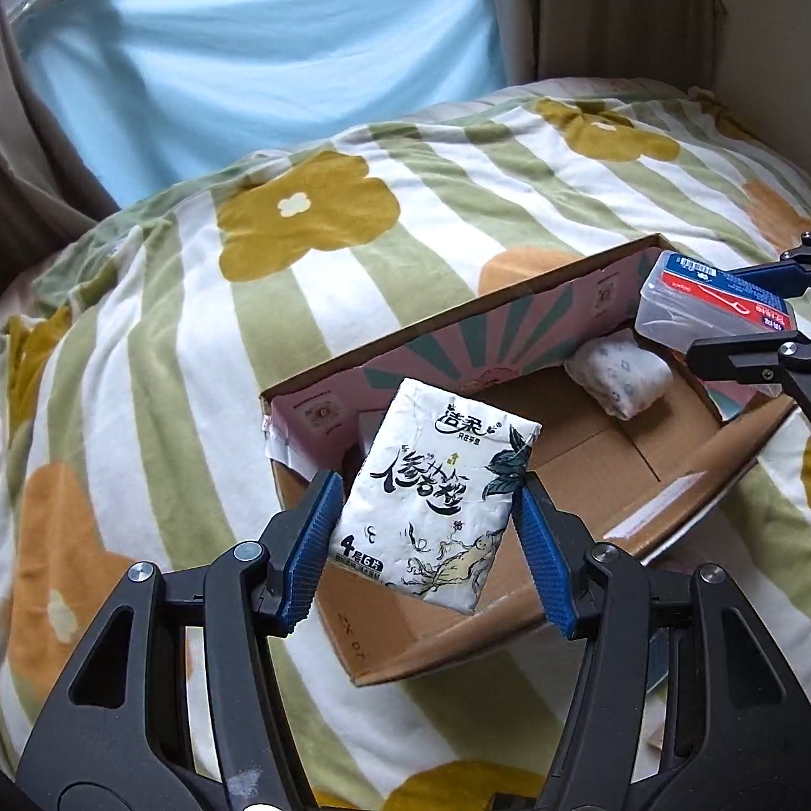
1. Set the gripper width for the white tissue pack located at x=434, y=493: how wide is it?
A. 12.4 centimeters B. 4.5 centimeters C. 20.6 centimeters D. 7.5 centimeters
B.
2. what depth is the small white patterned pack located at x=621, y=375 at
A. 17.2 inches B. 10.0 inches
B.
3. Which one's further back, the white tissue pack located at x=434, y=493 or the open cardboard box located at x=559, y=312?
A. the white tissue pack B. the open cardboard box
B.
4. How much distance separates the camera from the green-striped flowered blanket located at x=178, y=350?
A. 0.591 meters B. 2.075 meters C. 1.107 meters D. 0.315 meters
D.
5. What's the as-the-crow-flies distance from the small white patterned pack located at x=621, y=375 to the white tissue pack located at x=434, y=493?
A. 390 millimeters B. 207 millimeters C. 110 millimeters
B.
